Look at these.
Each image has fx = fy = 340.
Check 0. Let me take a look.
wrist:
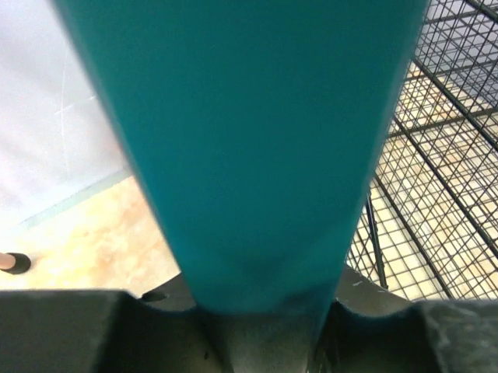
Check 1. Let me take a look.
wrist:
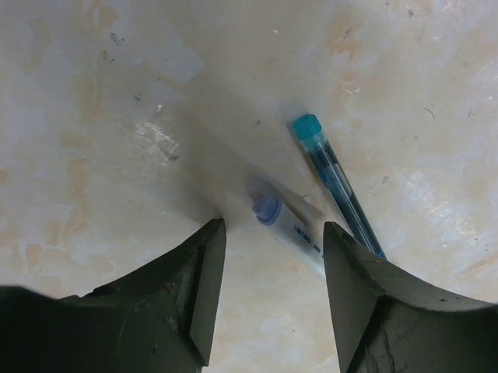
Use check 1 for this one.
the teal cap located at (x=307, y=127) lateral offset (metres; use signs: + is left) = -0.013
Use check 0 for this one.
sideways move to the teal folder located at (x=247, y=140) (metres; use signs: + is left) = 0.003
